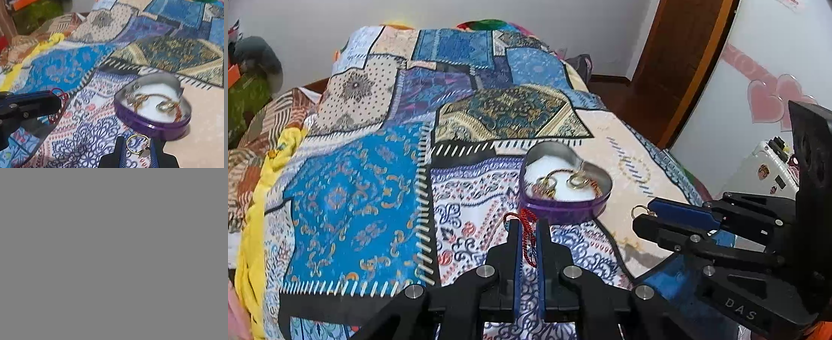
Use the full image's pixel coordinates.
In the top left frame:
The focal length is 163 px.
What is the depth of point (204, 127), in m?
0.210
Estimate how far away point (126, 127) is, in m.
0.214
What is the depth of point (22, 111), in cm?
10.2
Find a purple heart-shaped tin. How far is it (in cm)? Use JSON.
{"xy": [154, 124], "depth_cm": 18.3}
